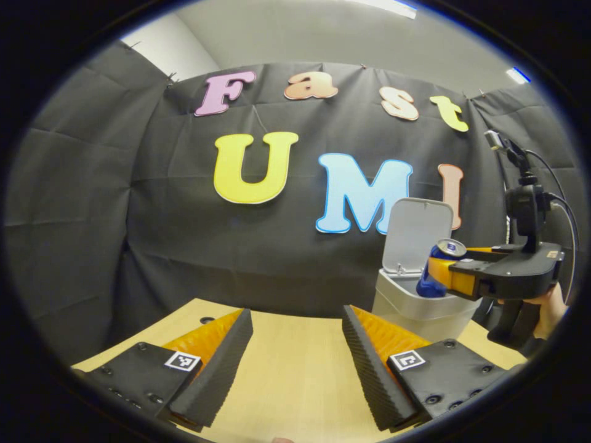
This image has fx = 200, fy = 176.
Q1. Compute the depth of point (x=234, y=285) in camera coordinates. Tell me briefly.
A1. 71.3 cm, roughly.

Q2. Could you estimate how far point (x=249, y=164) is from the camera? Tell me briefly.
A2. About 70.2 cm.

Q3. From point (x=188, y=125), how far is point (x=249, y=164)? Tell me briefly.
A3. Roughly 41.4 cm in a straight line.

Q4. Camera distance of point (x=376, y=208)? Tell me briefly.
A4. Close to 64.3 cm.

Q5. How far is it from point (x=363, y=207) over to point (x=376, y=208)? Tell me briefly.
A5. Roughly 4.8 cm in a straight line.

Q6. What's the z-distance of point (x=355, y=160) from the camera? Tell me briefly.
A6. Looks like 67.6 cm.

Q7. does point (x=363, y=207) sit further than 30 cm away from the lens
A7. yes

